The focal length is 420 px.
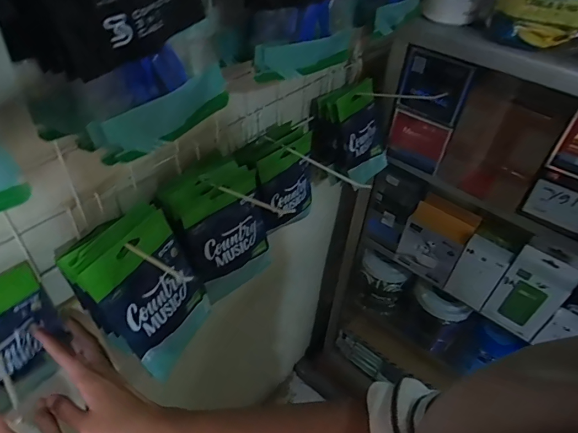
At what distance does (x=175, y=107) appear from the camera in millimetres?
309

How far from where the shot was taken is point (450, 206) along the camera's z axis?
32.12 inches

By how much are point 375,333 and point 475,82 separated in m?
0.701

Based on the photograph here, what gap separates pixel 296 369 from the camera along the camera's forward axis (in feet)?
4.695

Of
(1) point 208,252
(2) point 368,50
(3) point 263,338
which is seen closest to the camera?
(1) point 208,252

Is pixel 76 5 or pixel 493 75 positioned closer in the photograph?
pixel 76 5

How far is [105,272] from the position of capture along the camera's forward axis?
1.171ft

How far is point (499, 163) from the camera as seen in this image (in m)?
0.679

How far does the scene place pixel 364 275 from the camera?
98.8 cm

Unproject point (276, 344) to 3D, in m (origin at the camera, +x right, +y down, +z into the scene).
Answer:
(-0.034, 0.319, 1.039)

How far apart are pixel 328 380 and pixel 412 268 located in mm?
607

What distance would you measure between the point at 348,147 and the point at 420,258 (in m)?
0.312

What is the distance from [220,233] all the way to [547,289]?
554mm

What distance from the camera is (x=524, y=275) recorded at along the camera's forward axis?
717 mm

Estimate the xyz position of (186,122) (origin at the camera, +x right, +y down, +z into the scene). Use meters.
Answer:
(-0.080, -0.074, 0.320)

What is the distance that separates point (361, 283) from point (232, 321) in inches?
12.44

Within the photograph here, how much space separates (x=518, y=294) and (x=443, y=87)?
0.375m

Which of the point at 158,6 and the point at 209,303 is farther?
the point at 209,303

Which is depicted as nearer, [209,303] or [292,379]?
[209,303]

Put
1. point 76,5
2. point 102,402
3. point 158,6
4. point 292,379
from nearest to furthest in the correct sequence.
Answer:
point 76,5 < point 158,6 < point 102,402 < point 292,379

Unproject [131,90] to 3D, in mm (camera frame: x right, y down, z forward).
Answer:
(-111, -89, 288)

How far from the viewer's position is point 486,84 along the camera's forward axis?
0.621 metres

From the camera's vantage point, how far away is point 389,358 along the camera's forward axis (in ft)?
3.692
